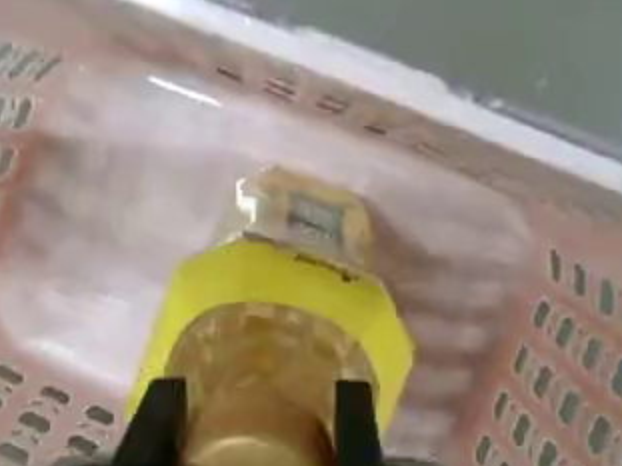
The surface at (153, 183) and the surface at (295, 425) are 0.233 meters apart.
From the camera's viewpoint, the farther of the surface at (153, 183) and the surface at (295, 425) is the surface at (153, 183).
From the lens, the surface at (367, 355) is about 0.175 meters away.
